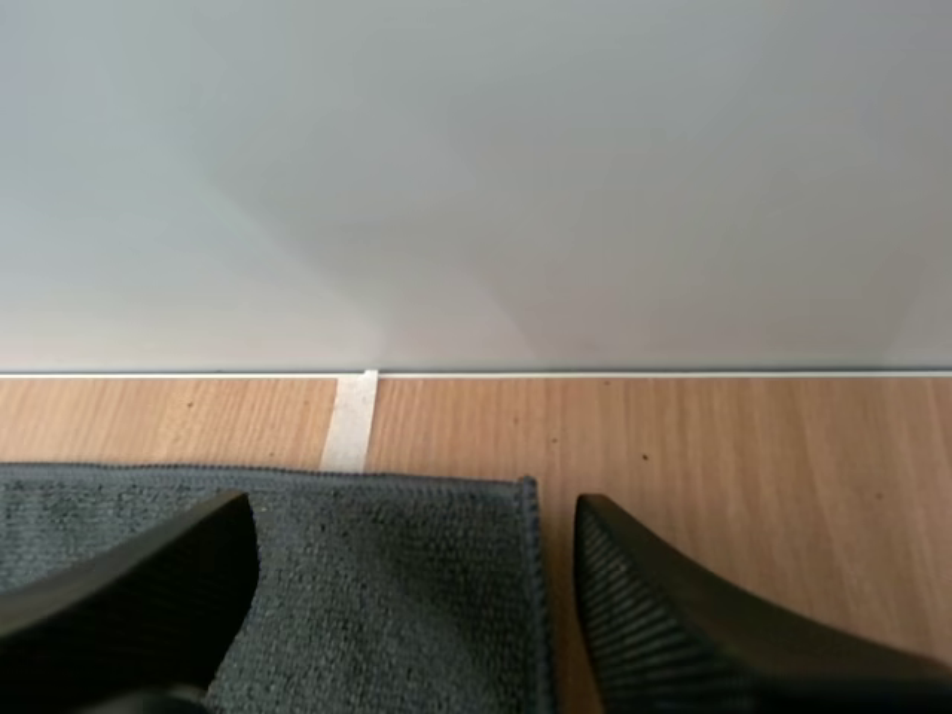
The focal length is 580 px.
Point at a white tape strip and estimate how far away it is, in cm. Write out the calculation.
Position in the image: (354, 421)
Edges: (341, 470), (359, 373)
Size in pixels = sqrt((359 - 341)^2 + (470 - 373)^2) = 99 px
Actual size: about 2.5 cm
Depth = focal length * actual size / size in pixels = 580 * 2.5 / 99 = 14.6 cm
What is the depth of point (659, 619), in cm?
7.4
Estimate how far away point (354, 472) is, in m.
0.139
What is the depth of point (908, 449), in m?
0.115
